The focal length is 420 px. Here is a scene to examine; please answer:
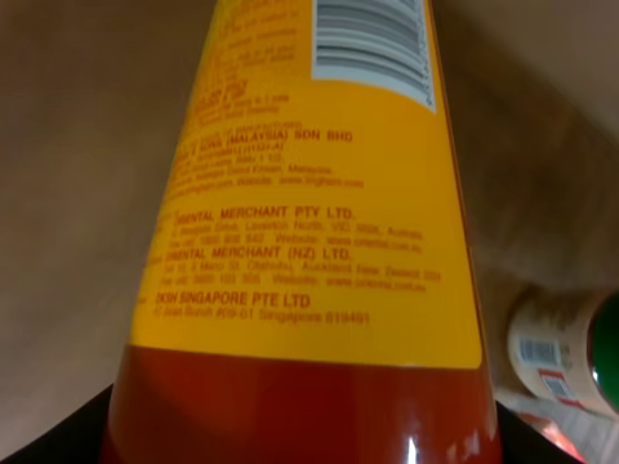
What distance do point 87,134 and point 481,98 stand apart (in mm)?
245

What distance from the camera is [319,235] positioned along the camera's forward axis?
0.057 metres

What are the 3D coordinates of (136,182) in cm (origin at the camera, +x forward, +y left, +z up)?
(22.0, 9.3, 2.7)

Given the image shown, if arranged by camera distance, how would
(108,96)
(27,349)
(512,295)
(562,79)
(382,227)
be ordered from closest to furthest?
(382,227) → (27,349) → (108,96) → (512,295) → (562,79)

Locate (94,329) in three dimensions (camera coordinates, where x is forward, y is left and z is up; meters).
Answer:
(0.203, 0.106, -0.048)

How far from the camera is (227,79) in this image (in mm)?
71

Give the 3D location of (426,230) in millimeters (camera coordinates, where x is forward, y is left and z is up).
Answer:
(63, -17, 0)

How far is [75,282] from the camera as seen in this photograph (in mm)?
205

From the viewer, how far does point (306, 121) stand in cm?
6.4

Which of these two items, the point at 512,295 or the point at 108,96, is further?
the point at 512,295

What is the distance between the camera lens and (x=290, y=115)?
0.064 m

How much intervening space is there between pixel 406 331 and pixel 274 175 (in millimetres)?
28

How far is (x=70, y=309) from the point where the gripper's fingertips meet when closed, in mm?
158

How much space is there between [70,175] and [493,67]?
274 millimetres

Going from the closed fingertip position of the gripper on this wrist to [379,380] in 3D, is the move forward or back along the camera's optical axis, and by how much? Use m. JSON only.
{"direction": "back", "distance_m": 0.043}

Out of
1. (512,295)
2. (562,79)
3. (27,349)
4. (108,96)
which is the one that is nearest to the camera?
(27,349)

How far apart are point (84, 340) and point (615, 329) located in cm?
24.7

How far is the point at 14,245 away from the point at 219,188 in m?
0.192

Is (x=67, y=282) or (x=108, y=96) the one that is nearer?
(x=67, y=282)

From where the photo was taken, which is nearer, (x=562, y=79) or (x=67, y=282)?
(x=67, y=282)

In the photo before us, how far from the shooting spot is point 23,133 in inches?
8.33

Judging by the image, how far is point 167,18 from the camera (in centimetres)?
24.1

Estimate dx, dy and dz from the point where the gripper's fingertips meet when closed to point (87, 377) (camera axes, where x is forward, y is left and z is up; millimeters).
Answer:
(104, 105, -36)

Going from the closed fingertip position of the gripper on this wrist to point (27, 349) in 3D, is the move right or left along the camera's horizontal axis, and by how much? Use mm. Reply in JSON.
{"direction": "left", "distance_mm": 132}

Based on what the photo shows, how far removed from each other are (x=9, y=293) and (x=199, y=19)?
182 mm

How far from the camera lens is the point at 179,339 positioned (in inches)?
2.21

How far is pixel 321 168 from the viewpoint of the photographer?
61 mm
